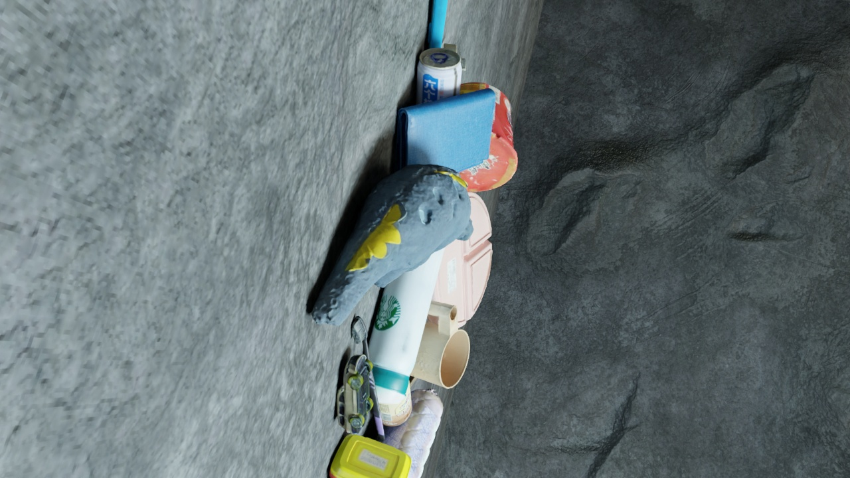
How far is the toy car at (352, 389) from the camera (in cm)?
69.1
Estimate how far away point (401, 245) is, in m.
0.614
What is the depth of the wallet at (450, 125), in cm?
73.2
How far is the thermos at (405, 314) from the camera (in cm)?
79.6
